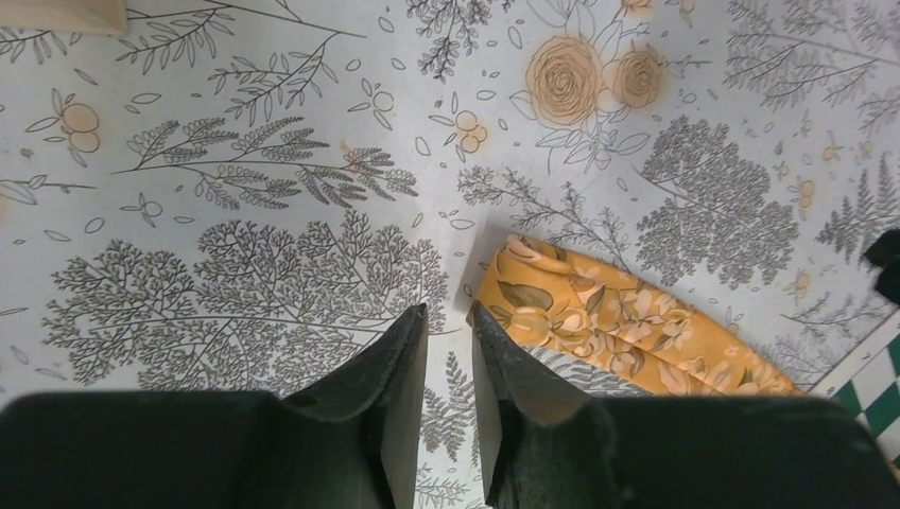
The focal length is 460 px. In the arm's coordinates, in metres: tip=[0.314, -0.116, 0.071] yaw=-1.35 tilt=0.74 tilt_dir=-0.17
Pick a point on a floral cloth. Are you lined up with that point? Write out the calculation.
Floral cloth: pixel (573, 306)
Going straight down, the gripper lands at: (402, 275)
Offset right in the picture ≈ 0.066 m
Offset up in the picture ≈ -0.011 m
Picture right, in the arm's axes = (cos(yaw), sin(yaw)) = (cos(-1.35), sin(-1.35)) = (0.219, -0.976)
Picture up, in the arm's axes = (-sin(yaw), cos(yaw)) = (0.976, 0.219)
Move = offset right · picture right + offset up · picture up = 0.066 · (0.219, -0.976) + (-0.011) · (0.976, 0.219) = (0.004, -0.067) m
New position = tip + move = (0.314, -0.116) + (0.004, -0.067) = (0.318, -0.183) m
Length of the move = √(0.004² + (-0.067)²) = 0.067 m
Lined up (within 0.02 m)? 0.067 ≥ 0.02, so no
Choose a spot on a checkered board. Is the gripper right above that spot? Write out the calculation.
Checkered board: pixel (861, 384)
Going straight down, the gripper lands at: (402, 275)
Offset right in the picture ≈ 0.339 m
Offset up in the picture ≈ -0.107 m
Picture right, in the arm's axes = (cos(yaw), sin(yaw)) = (cos(-1.35), sin(-1.35)) = (0.219, -0.976)
Picture up, in the arm's axes = (-sin(yaw), cos(yaw)) = (0.976, 0.219)
Move = offset right · picture right + offset up · picture up = 0.339 · (0.219, -0.976) + (-0.107) · (0.976, 0.219) = (-0.030, -0.354) m
New position = tip + move = (0.314, -0.116) + (-0.030, -0.354) = (0.284, -0.470) m
Length of the move = √((-0.030)² + (-0.354)²) = 0.355 m
Lined up (within 0.02 m)? 0.355 ≥ 0.02, so no
